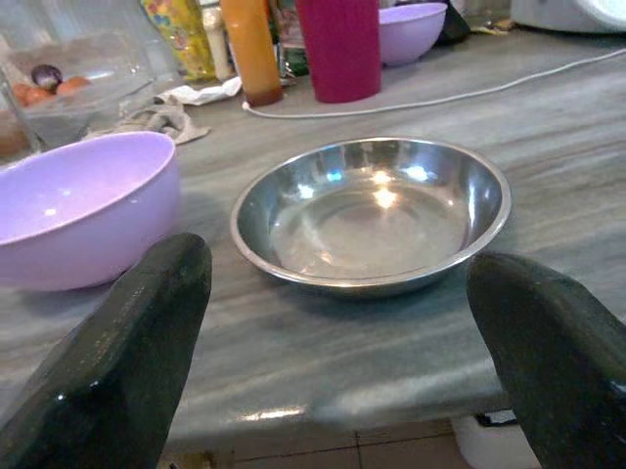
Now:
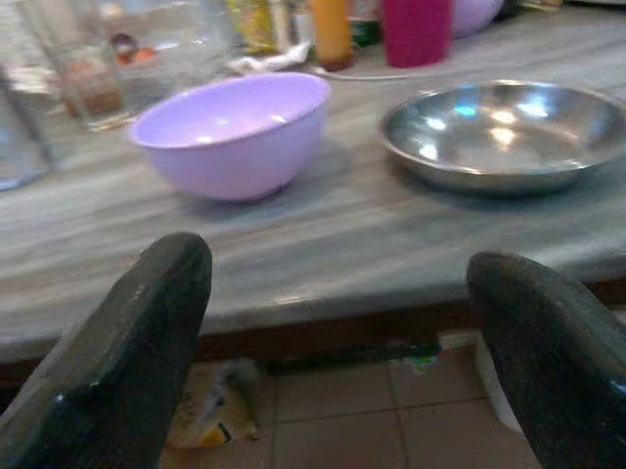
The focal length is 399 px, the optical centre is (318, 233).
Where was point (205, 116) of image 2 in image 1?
[63, 180]
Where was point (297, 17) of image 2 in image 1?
[230, 45]
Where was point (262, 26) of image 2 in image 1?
[199, 54]
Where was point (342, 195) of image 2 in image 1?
hidden
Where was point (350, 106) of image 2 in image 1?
[256, 153]
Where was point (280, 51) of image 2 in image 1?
[219, 79]
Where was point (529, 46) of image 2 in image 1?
[465, 79]
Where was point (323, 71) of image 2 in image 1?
[247, 107]
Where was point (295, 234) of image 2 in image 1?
hidden
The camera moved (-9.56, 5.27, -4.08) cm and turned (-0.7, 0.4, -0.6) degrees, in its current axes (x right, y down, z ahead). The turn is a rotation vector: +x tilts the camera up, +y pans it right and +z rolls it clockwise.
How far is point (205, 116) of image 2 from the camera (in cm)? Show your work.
Same point in image 1: (63, 180)
Lens distortion: small
Corrected for the turn = (63, 180) rotated by (0.7, -0.4, 0.6) degrees = (59, 172)
Shift in x = 59 − 205 = -146 px
Pixels from centre = 59 − 318 = -259 px
Depth = (focal length × move right − pixels from centre × move ahead) / shift = (399 × (-9.56) − (-259) × (-4.08)) / (-146) = (-3814.44 − 1056.72) / (-146) = -4871.16 / (-146) = 33.4 cm
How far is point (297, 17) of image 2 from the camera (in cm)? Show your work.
Same point in image 1: (230, 45)
Lens distortion: small
Corrected for the turn = (230, 45) rotated by (0.7, -0.4, 0.6) degrees = (229, 38)
Shift in x = 229 − 297 = -68 px
Pixels from centre = 229 − 318 = -89 px
Depth = (focal length × move right − pixels from centre × move ahead) / shift = (399 × (-9.56) − (-89) × (-4.08)) / (-68) = (-3814.44 − 363.12) / (-68) = -4177.56 / (-68) = 61.4 cm
